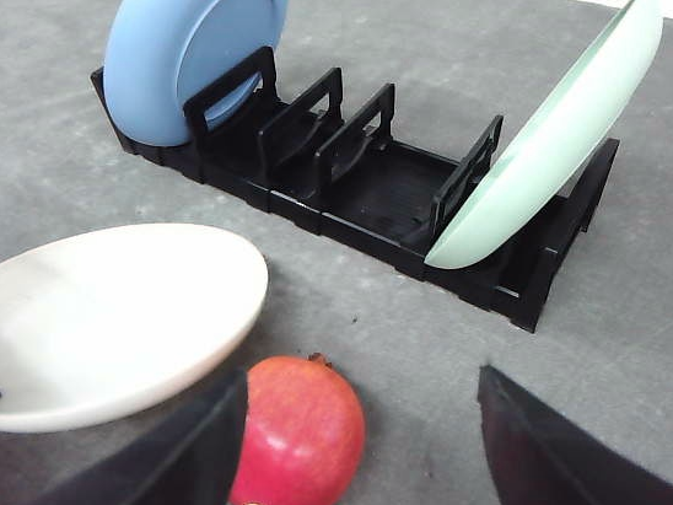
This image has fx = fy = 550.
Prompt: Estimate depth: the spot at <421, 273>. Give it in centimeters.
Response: 38.9 cm.

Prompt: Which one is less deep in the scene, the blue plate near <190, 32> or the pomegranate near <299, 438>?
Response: The pomegranate.

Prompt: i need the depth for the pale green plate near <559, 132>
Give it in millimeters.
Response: 247 mm.

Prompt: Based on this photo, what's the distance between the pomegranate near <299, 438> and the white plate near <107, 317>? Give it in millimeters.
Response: 183 mm.

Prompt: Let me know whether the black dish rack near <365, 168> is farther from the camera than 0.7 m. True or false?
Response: False.

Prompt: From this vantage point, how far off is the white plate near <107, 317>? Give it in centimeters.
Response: 37.5 cm.

